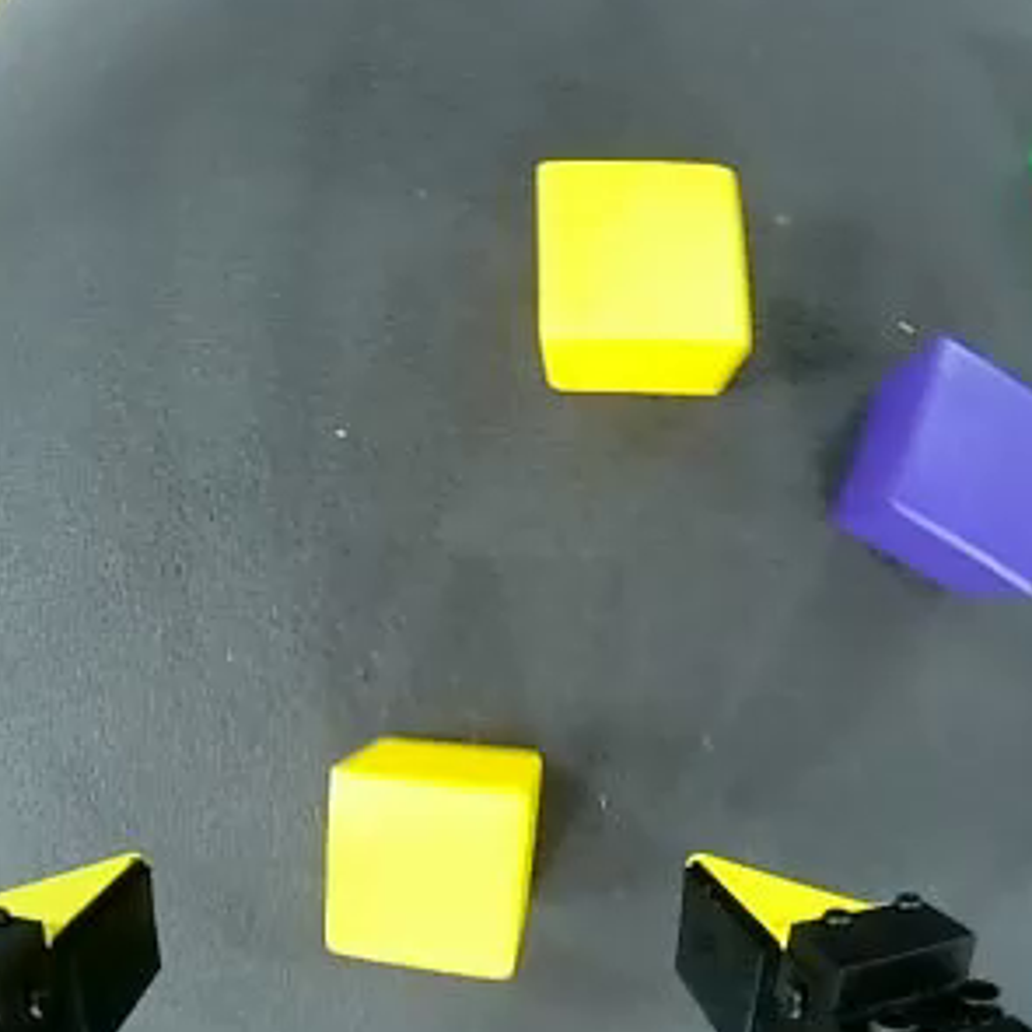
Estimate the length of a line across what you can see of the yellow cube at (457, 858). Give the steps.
True size ≈ 3.0 cm
Opposite edges: (325, 844), (534, 867)
Size in pixels = √((534 − 325)² + (867 − 844)²) = 210 px
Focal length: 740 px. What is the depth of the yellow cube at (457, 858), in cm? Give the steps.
Depth = focal length × true size ÷ size in pixels = 740 × 3.0 ÷ 210 = 10.6 cm
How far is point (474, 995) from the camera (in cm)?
13.2
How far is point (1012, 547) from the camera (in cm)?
8.3
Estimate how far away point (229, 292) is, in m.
0.137
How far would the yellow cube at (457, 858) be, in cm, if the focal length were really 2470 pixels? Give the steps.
Depth = focal length × true size ÷ size in pixels = 2470 × 3.0 ÷ 210 = 35.3 cm
